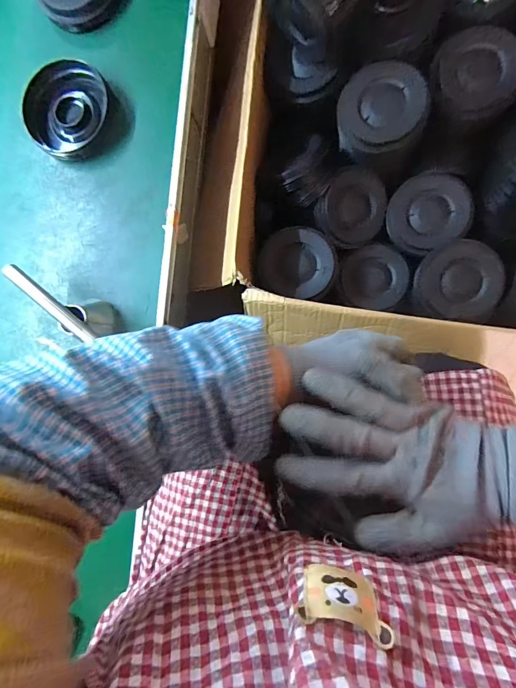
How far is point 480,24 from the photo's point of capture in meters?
0.488

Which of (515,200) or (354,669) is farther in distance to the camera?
(515,200)

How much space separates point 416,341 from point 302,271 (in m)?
0.197

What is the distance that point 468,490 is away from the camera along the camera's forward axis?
0.233 meters

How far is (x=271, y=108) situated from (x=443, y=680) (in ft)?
2.095

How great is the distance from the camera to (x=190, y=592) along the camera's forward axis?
0.216 m

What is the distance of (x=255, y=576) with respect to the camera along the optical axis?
9.20 inches

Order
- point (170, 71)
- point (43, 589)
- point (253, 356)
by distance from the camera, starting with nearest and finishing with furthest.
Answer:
point (43, 589), point (253, 356), point (170, 71)

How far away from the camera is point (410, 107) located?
1.625 feet

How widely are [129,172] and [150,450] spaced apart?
427 mm

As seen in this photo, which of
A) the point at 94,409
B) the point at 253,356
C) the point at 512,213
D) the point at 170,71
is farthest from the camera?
the point at 512,213

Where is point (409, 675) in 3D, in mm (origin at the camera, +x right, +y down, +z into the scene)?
(68, 149, 163)

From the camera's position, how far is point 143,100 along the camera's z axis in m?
0.483

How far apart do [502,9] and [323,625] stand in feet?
2.340

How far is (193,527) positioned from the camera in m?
0.358

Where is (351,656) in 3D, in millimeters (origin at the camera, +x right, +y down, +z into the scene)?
(42, 140, 162)

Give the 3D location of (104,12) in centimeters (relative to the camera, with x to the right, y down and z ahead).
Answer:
(-20.8, -45.0, 49.1)

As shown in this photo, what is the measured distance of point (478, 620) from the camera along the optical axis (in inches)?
7.22

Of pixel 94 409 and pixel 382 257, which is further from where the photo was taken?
pixel 382 257

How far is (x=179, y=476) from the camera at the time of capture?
0.376 metres

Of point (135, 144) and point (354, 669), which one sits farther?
point (135, 144)

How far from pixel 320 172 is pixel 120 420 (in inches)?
19.47

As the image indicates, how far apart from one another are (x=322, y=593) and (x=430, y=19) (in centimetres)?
66.7
